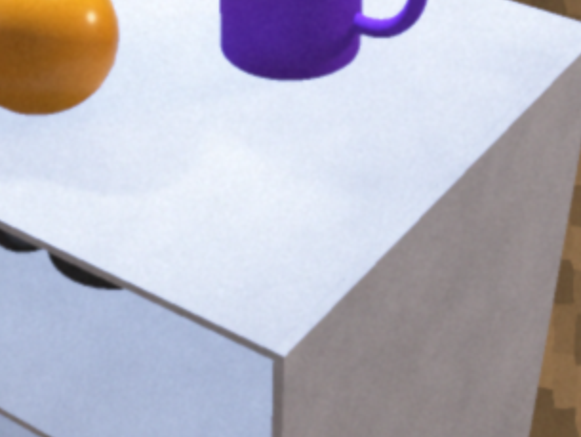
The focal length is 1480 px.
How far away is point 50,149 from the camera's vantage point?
0.723 m

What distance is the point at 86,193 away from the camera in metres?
0.696

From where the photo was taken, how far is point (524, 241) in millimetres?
834

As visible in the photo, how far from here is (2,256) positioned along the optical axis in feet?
2.852
